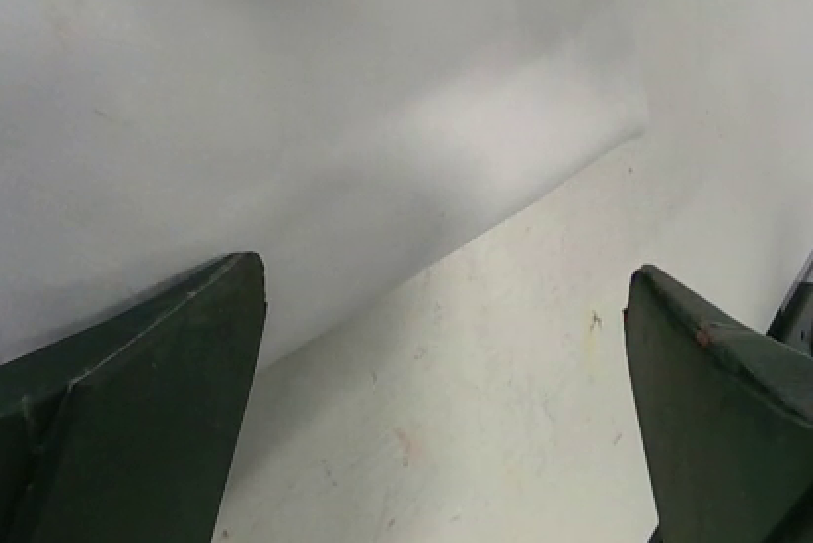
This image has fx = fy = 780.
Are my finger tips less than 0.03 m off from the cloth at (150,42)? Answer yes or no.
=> no
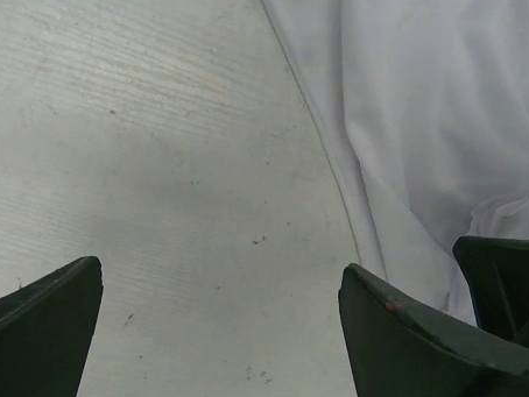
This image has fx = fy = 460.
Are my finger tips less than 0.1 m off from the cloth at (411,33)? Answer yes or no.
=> no
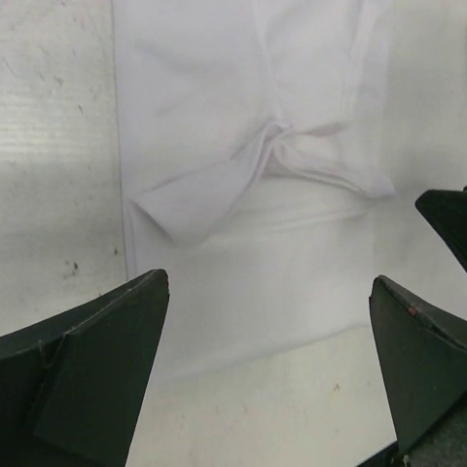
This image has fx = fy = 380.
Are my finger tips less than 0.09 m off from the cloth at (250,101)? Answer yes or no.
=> no
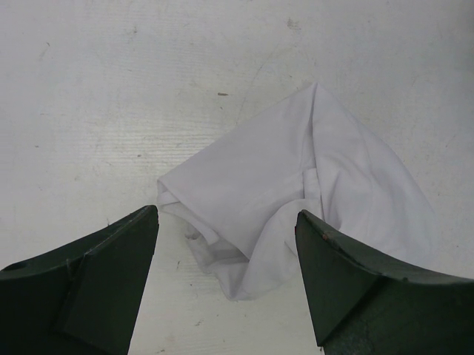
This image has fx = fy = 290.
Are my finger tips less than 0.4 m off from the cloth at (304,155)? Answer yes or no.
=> yes
